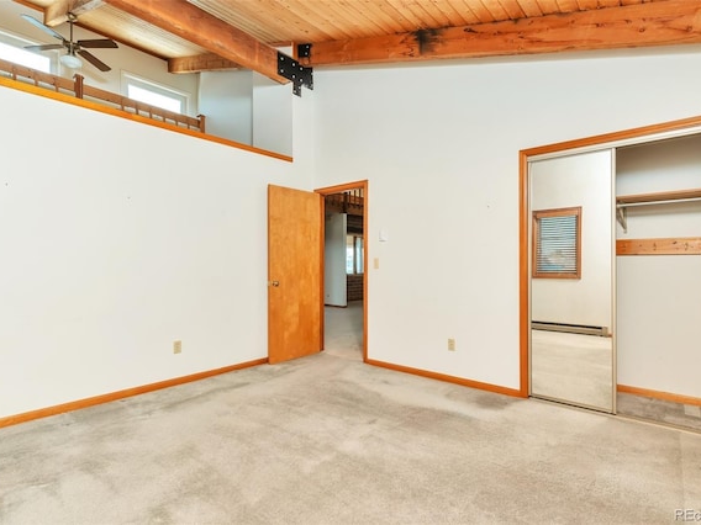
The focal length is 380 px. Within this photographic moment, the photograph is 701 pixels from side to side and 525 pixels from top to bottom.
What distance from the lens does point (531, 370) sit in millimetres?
3120

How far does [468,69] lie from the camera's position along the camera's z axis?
11.3 ft

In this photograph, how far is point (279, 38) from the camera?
13.8 ft

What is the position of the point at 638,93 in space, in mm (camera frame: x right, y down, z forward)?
(2046, -1203, 2622)

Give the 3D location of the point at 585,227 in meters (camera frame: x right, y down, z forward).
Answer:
(1.87, -0.28, 2.95)

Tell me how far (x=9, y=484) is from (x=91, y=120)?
8.44 ft

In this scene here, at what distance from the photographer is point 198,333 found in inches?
147

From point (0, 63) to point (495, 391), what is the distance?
6623mm

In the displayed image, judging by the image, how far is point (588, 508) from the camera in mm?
1734

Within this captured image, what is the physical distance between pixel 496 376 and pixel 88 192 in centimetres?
374

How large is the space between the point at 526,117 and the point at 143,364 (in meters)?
3.94

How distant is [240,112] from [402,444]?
18.2 ft

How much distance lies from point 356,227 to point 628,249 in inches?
293

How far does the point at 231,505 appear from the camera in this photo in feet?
5.87

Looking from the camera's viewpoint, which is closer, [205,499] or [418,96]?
[205,499]

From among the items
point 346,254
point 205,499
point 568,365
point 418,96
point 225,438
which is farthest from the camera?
point 346,254

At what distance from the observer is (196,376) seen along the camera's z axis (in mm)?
3703

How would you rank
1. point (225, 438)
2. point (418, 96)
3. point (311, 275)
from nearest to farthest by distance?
point (225, 438), point (418, 96), point (311, 275)

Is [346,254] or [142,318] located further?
[346,254]

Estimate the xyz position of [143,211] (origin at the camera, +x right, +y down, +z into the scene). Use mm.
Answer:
(-1825, -452, 3375)

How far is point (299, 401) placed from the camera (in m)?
3.10

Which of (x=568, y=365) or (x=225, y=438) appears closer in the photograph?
(x=225, y=438)

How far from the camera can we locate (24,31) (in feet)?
16.9
